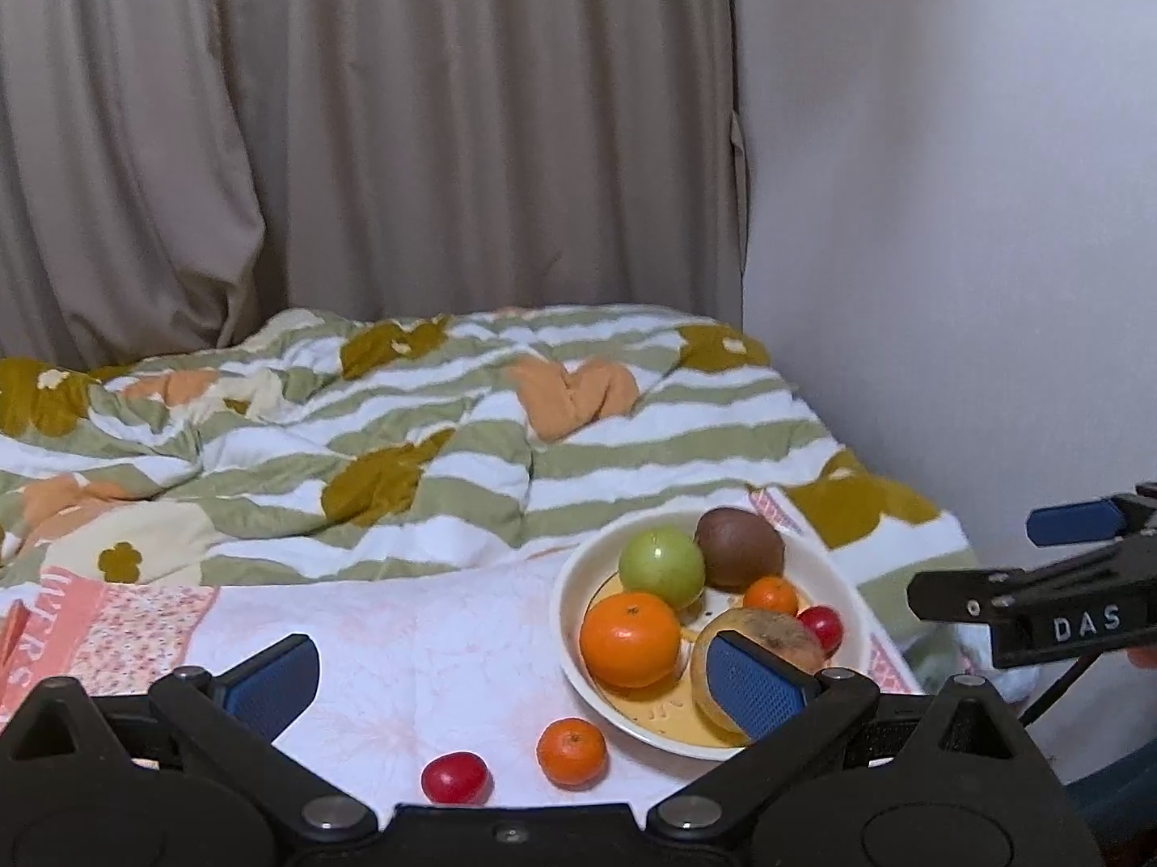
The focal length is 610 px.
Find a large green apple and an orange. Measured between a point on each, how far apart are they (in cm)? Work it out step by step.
Large green apple: at (660, 564), depth: about 35.8 cm
Orange: at (629, 640), depth: about 31.8 cm
Gap in the image plane: about 4.6 cm
Depth gap = 35.8 - 31.8 = 4.0 cm
Total distance = sqrt(gap in the image plane^2 + depth gap^2) = sqrt(4.6^2 + 4.0^2) = 6.1 cm
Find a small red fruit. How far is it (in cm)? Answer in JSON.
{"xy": [458, 775], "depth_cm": 28.3}
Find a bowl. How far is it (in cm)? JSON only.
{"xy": [678, 717], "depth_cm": 31.9}
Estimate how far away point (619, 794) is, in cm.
29.0
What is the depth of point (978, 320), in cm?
63.7
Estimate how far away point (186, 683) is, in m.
0.093
